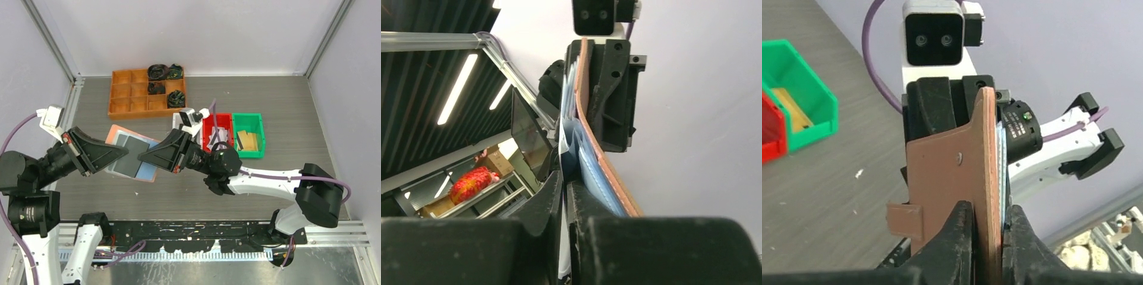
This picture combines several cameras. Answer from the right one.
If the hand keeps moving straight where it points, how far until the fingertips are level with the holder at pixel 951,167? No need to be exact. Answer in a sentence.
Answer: Along the tool axis, the holder at pixel 951,167 sits beyond the tool tip by 1 centimeter.
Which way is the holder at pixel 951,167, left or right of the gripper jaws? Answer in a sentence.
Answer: Compared with the jaws, the holder at pixel 951,167 is off to the left.
